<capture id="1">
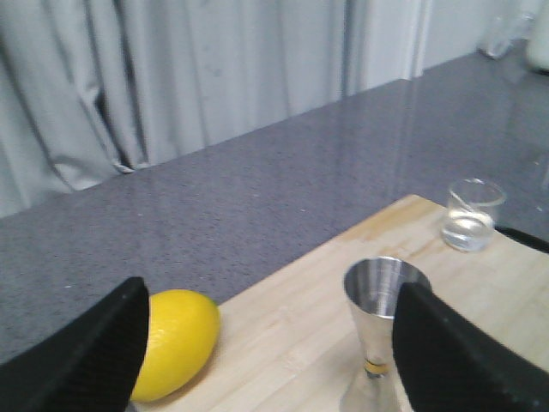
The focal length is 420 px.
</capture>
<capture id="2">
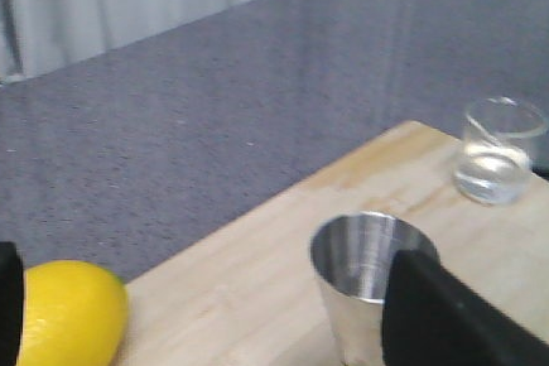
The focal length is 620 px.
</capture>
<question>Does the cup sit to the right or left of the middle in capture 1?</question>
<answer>right</answer>
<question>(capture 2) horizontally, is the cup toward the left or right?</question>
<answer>right</answer>
